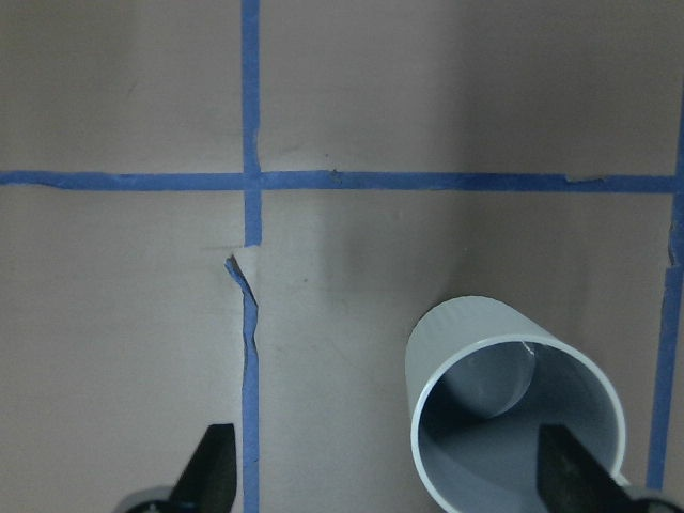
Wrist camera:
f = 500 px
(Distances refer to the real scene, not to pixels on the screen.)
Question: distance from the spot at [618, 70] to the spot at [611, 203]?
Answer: 7.2 cm

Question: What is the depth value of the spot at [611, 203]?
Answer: 27.5 cm

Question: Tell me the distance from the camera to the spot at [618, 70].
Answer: 26.7 cm

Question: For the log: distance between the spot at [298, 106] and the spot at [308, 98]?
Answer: 0.7 cm

